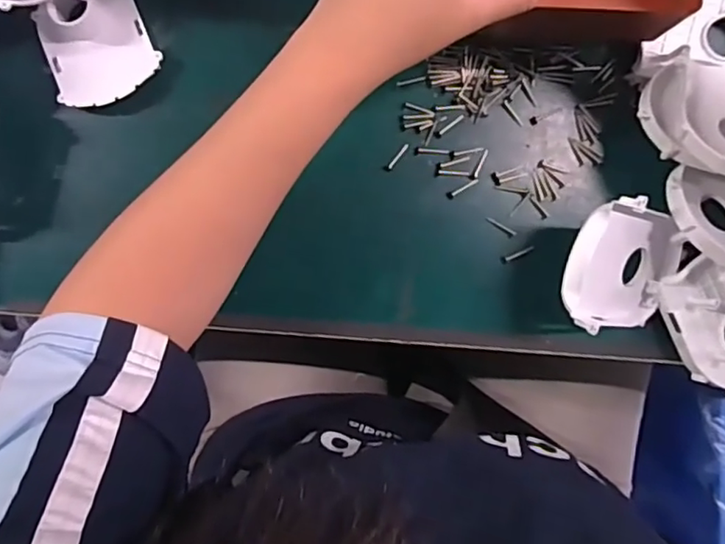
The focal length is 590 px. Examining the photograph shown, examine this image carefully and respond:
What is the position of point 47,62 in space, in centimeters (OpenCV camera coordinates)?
(-20.2, -13.4, 35.0)

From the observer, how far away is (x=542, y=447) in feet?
1.076

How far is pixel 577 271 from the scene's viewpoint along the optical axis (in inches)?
12.77

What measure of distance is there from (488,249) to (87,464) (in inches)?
9.84

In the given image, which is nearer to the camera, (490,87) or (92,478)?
(92,478)

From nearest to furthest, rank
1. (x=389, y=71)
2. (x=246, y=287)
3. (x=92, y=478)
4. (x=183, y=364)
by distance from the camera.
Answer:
(x=92, y=478), (x=389, y=71), (x=183, y=364), (x=246, y=287)

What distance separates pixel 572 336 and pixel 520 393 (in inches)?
5.89

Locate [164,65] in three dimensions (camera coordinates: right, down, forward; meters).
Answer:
(-0.127, -0.132, 0.357)

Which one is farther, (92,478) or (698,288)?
(698,288)

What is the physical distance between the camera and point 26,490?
0.230 m

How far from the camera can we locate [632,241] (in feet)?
1.119

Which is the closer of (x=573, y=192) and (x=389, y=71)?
(x=389, y=71)

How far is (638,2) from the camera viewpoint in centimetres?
29.8

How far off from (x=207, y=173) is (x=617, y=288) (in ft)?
0.781

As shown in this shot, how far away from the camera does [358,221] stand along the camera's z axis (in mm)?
366

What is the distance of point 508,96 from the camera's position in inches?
14.39

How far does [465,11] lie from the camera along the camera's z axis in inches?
10.78

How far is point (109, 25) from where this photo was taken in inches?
13.71

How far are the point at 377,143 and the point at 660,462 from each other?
1.579 ft

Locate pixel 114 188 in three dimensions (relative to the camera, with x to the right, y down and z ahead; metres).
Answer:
(-0.165, -0.055, 0.371)

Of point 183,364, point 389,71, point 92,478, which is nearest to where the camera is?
point 92,478

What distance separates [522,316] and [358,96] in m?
0.174
